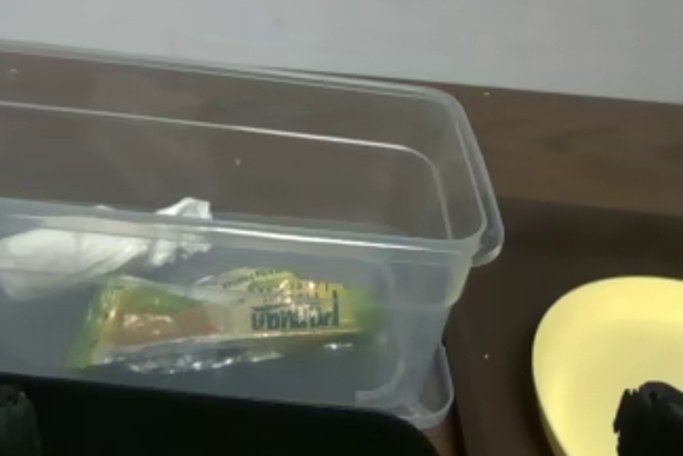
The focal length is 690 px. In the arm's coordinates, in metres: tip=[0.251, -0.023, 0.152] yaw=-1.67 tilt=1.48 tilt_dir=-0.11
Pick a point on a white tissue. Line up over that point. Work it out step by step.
White tissue: at (49, 261)
Spot straight below the gripper: below the image
Error right in the image: about -0.090 m
Error up in the image: about 0.135 m
Image right, in the arm's axes = (cos(yaw), sin(yaw)) = (cos(-1.67), sin(-1.67)) = (-0.099, -0.995)
Image up, in the arm's axes = (-sin(yaw), cos(yaw)) = (0.995, -0.099)
Move = error right * image right + error up * image up = -0.090 * (-0.099, -0.995) + 0.135 * (0.995, -0.099) = (0.143, 0.076) m
New position = tip + move = (0.251, -0.023) + (0.143, 0.076) = (0.394, 0.053) m
Distance to move = sqrt(0.143^2 + 0.076^2) = 0.162 m
Already lined up (within 0.02 m)? 0.162 >= 0.02, so no
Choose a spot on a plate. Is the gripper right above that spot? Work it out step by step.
Plate: at (631, 330)
Spot straight below the gripper: below the image
Error right in the image: about 0.184 m
Error up in the image: about 0.202 m
Image right, in the arm's axes = (cos(yaw), sin(yaw)) = (cos(-1.67), sin(-1.67)) = (-0.099, -0.995)
Image up, in the arm's axes = (-sin(yaw), cos(yaw)) = (0.995, -0.099)
Move = error right * image right + error up * image up = 0.184 * (-0.099, -0.995) + 0.202 * (0.995, -0.099) = (0.183, -0.203) m
New position = tip + move = (0.251, -0.023) + (0.183, -0.203) = (0.434, -0.226) m
Distance to move = sqrt(0.183^2 + (-0.203)^2) = 0.273 m
Lined up (within 0.02 m)? 0.273 >= 0.02, so no
